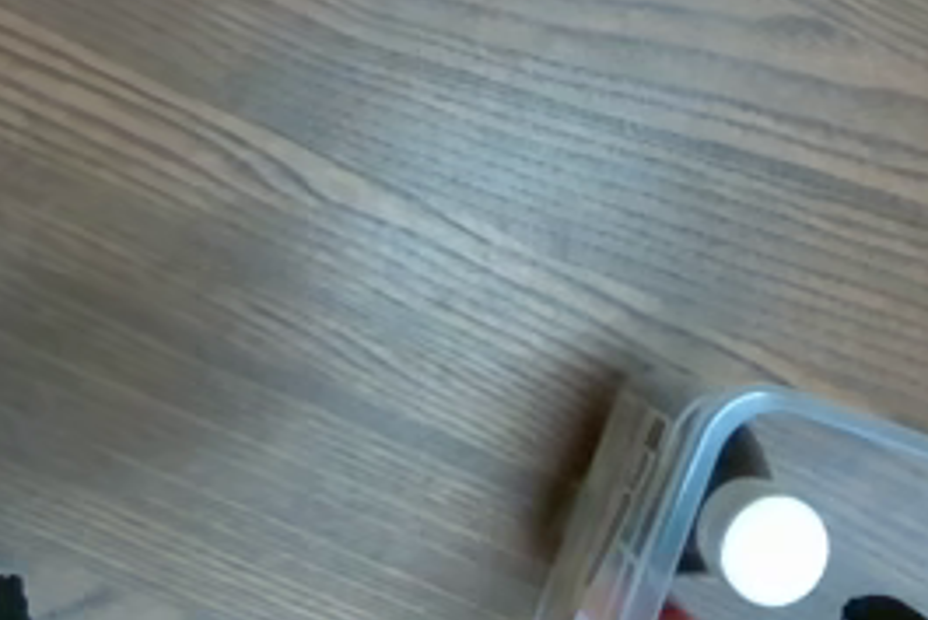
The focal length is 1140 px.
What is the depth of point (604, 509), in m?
0.378
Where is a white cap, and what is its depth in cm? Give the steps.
Position in the image: (775, 548)
Edge pixels: (734, 591), (813, 511)
Apparent span = sqrt((813 - 734)**2 + (591 - 511)**2) = 112 px
True span ~ 2.9 cm
Distance from the camera = focal length * true span / apparent span = 1140 * 2.9 / 112 = 29.5 cm
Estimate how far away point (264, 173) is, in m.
0.385
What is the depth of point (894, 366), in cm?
42.7
